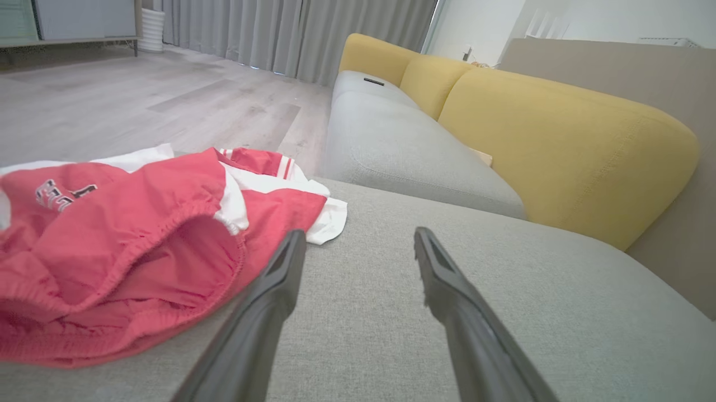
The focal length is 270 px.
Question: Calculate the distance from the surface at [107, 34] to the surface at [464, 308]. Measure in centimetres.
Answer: Looks like 301.6 centimetres.

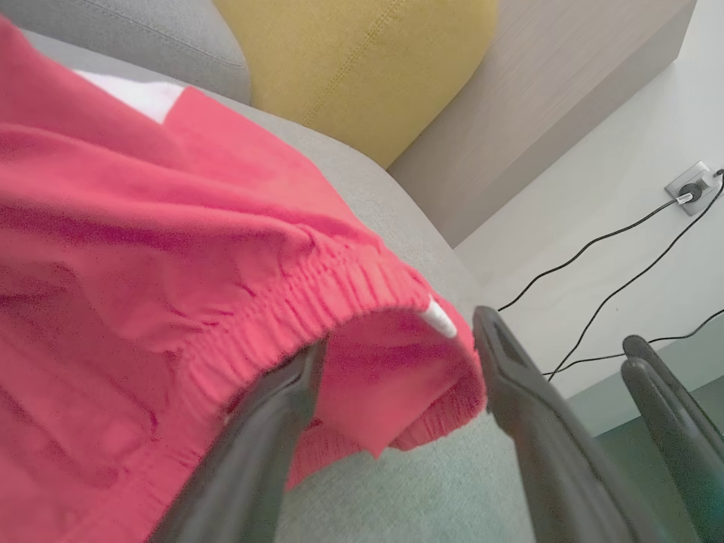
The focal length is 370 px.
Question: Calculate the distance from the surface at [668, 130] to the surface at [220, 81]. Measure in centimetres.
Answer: Looks like 79.4 centimetres.

